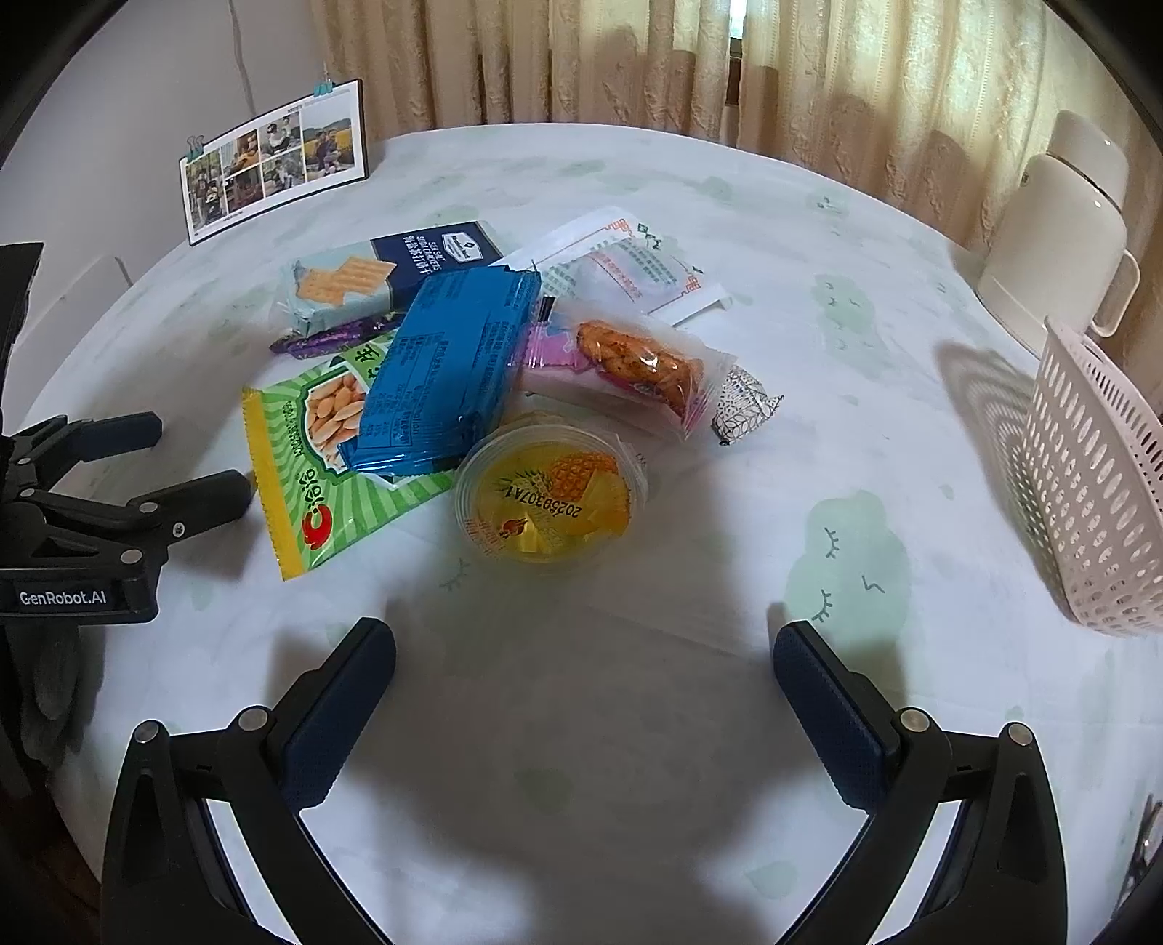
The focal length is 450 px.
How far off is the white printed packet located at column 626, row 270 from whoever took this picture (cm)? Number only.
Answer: 17.8
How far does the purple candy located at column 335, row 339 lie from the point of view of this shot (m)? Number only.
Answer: 0.173
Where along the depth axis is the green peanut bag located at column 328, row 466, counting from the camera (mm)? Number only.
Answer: 128
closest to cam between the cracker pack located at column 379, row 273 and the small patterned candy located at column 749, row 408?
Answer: small patterned candy
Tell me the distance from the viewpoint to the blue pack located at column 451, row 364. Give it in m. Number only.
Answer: 0.124
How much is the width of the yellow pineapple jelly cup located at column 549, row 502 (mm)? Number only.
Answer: 47
